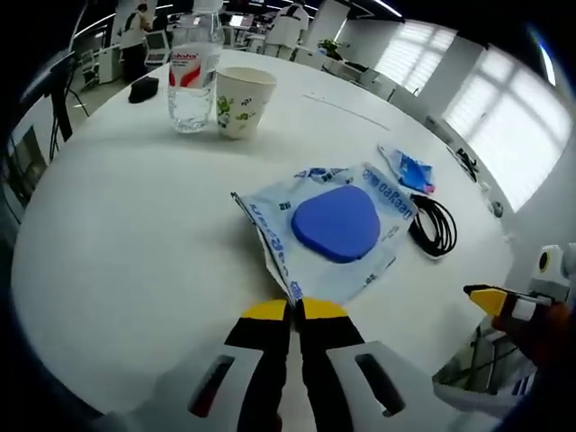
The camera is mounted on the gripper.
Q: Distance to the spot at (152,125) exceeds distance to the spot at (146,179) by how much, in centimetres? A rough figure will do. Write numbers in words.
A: Four centimetres.
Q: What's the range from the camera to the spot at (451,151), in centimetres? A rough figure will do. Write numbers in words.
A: One hundred seven centimetres.
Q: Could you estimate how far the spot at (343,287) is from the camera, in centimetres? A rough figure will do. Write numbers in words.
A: Fourteen centimetres.
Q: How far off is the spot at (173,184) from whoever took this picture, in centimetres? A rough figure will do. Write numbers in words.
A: Fifteen centimetres.
